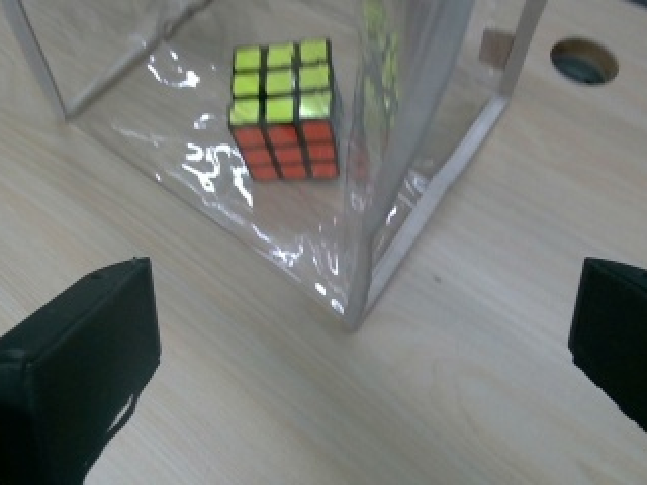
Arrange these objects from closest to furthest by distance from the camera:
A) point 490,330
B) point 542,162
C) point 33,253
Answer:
point 490,330
point 33,253
point 542,162

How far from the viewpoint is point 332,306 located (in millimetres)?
247

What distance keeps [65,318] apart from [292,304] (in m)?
0.184

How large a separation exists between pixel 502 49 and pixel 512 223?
0.373ft

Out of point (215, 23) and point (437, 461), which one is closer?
point (437, 461)

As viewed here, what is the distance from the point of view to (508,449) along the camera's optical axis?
216mm

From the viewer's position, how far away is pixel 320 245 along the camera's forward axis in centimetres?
26.2

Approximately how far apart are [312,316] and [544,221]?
15.4 centimetres

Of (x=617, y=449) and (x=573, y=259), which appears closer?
(x=617, y=449)

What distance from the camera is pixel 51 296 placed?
0.809ft

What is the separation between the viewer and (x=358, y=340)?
9.39 inches

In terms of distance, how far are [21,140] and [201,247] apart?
154mm

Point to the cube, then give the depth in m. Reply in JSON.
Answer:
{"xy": [284, 112], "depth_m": 0.246}

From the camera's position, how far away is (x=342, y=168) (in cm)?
28.5

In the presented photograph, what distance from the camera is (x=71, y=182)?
281mm

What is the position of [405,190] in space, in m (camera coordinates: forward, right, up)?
(0.277, 0.052, 0.033)

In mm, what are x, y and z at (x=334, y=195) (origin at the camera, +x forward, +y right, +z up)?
(276, 7, 30)

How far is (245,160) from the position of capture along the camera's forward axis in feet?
0.884
